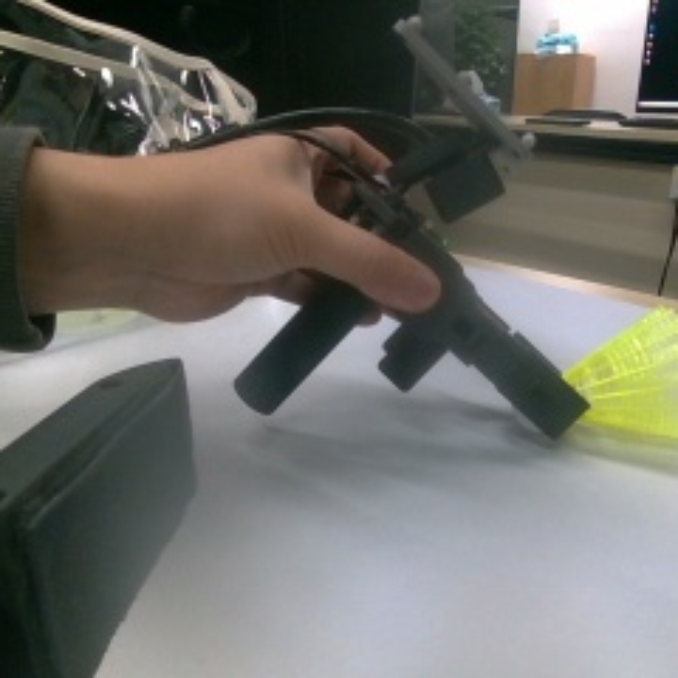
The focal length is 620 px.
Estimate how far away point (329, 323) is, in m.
0.274
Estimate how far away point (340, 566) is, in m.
0.209
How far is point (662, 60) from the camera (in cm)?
167.1
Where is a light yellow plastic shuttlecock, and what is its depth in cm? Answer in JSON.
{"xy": [639, 377], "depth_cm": 26.7}
